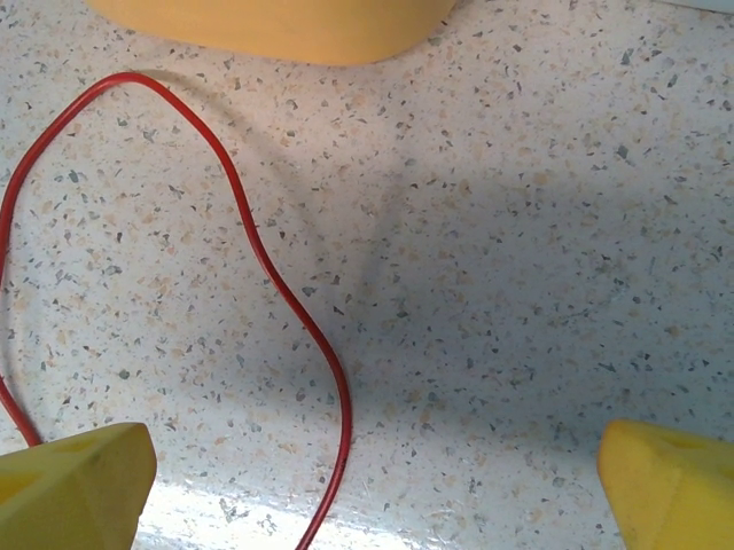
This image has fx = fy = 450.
Can you estimate how far point (38, 360) is from point (80, 64) in centimetres?
In the real scene, point (80, 64) and point (38, 360) are separated by 11.0 cm, point to point.
Depth of point (376, 246) from the viewer in centimetres?
The camera depth at point (376, 246) is 14.8 cm.
Guess how far point (684, 390) is from the lens. Use centimetres.
Point (684, 390) appears at a camera distance of 13.5 cm.
Depth estimate for point (80, 64), please. Use centimetres.
The range from the camera to point (80, 64) is 16.5 cm.
What is the depth value of point (43, 134) in centimetres?
Looking through the camera, point (43, 134) is about 16.3 cm away.
Distance of point (38, 360) from camera < 11 cm?
No
